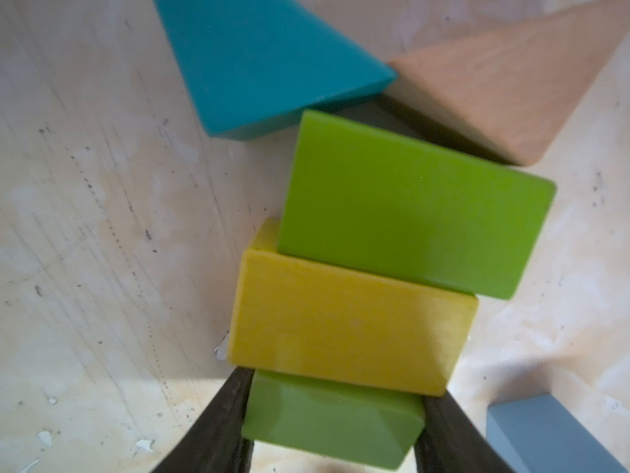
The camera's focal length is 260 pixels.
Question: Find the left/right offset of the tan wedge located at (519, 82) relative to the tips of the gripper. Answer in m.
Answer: 0.041 m to the right

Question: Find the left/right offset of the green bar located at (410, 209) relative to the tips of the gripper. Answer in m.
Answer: 0.018 m to the right

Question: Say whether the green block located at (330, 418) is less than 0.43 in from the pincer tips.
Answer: no

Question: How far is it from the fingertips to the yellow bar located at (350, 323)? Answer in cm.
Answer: 4.4 cm

